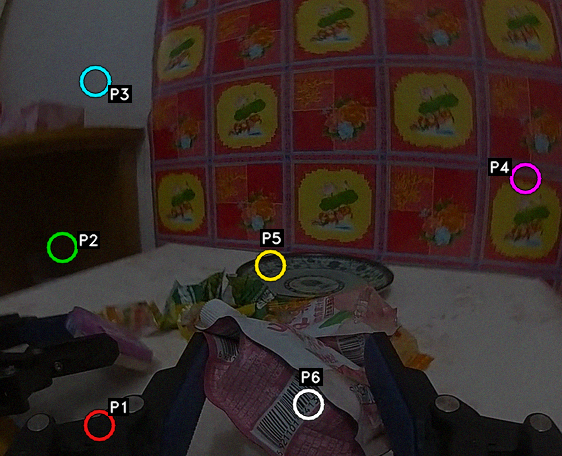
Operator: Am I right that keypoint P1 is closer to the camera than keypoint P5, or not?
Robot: yes
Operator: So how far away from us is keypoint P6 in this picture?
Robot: roughly 9.9 cm
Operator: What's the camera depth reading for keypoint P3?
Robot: roughly 68.0 cm
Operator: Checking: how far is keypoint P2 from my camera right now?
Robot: roughly 74.0 cm
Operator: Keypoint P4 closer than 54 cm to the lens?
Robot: yes
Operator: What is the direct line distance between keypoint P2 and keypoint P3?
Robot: roughly 43.2 cm
